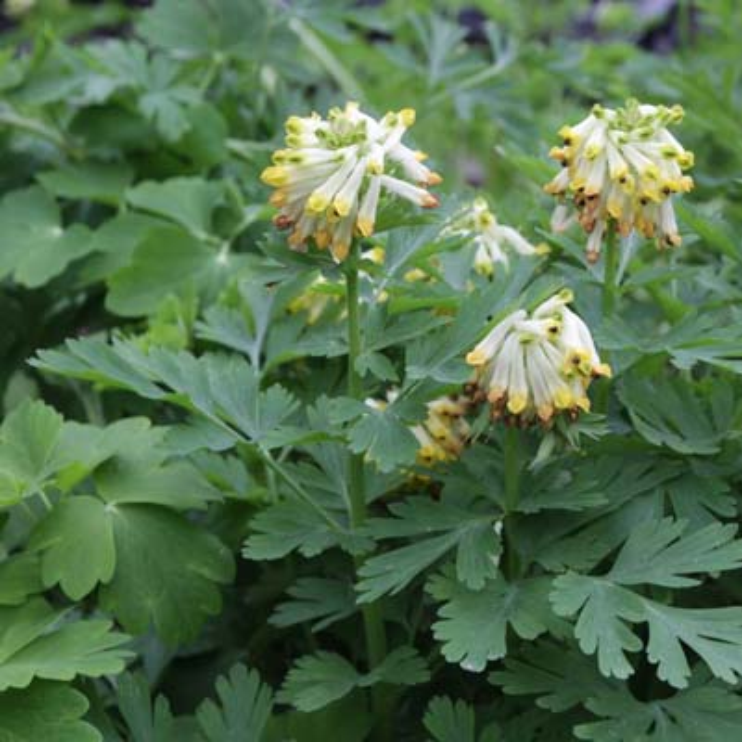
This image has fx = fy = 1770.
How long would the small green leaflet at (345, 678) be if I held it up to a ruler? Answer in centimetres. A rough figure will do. roughly 4 cm
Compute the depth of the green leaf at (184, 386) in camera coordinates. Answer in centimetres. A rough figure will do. roughly 50 cm
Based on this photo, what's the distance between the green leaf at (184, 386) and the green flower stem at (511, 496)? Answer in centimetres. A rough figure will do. roughly 10 cm
